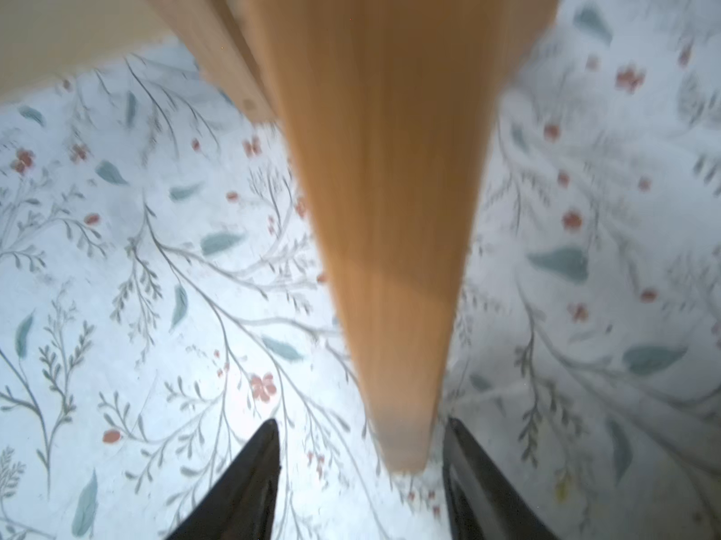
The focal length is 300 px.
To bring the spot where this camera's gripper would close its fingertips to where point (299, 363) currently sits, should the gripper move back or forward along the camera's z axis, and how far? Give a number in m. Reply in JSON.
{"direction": "forward", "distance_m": 0.077}

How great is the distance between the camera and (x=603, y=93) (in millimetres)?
185

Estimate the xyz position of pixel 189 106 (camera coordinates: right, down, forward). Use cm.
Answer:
(-12.4, -11.1, 22.0)

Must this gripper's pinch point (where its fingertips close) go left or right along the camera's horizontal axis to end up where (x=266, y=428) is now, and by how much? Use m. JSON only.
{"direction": "left", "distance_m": 0.030}

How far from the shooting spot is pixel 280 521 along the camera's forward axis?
0.516 feet

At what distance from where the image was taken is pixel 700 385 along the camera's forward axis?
5.81 inches

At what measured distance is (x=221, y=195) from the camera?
0.662 ft

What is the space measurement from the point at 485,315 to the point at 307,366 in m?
0.103

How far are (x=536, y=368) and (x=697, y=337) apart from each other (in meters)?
0.082

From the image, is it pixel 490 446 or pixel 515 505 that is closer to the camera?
pixel 515 505

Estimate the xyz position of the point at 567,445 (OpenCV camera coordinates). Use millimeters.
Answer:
(102, 81, 149)

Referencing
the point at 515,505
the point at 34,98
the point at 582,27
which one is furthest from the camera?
the point at 34,98

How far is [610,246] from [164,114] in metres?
0.303

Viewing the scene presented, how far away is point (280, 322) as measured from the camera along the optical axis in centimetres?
17.9

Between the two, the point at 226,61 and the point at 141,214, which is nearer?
the point at 226,61

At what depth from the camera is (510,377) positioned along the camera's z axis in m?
0.159

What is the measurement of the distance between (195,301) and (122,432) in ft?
0.256

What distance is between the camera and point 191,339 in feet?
0.603

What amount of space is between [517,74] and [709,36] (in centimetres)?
11.8

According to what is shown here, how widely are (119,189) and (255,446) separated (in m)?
0.215

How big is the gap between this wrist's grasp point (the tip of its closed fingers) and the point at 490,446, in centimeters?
9.2

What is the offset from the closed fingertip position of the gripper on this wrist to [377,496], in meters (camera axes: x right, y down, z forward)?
(0.007, 0.057, 0.058)

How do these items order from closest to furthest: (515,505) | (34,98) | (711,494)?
(515,505) < (711,494) < (34,98)

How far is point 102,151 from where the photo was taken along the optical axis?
0.726ft

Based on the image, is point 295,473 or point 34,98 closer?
point 295,473

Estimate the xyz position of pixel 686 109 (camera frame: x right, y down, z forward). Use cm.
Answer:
(19.6, -9.0, 17.7)

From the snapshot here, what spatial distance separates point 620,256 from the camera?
16.5cm
